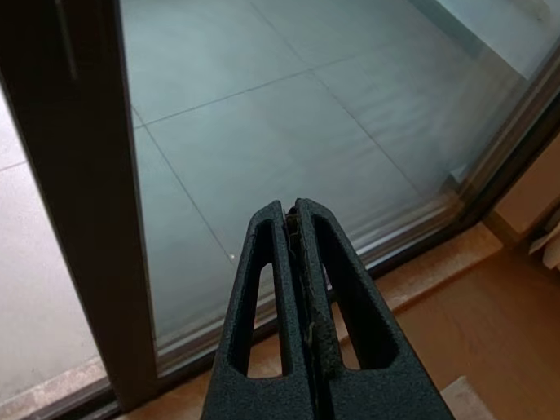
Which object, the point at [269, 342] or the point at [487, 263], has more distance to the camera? The point at [487, 263].
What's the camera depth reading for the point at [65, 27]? 348 mm.
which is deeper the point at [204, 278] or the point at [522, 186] The point at [522, 186].
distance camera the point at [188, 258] 830 mm.
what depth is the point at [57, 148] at 428 mm.
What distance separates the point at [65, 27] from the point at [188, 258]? 522 mm.
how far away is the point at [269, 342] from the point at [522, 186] 739 mm.
